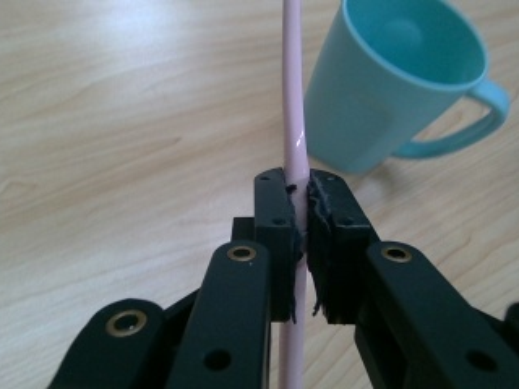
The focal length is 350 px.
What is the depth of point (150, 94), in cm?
25.3
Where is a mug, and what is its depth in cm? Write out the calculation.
Location: (391, 80)
Opposite edges: (308, 86), (498, 86)
Apparent size = 498 - 308 = 190 px
Actual size ≈ 10.7 cm
Depth = focal length * actual size / apparent size = 350 * 10.7 / 190 = 19.7 cm
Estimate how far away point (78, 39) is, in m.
0.260
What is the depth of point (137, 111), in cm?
24.4
